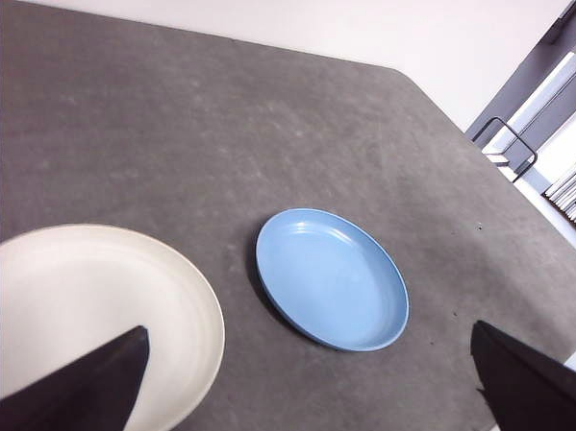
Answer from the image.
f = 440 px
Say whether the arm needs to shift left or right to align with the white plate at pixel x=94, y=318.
Left.
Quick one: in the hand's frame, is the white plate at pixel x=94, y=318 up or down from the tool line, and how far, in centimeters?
Down 12.8 cm.
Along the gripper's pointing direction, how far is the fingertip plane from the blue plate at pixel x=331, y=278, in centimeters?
Around 36.9 cm.
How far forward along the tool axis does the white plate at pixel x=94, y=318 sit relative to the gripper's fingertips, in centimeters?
Around 21.7 cm.
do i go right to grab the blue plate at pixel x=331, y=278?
Yes.
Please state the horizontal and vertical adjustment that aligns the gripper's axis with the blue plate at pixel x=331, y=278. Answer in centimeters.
Right 2.2 cm / down 16.8 cm.
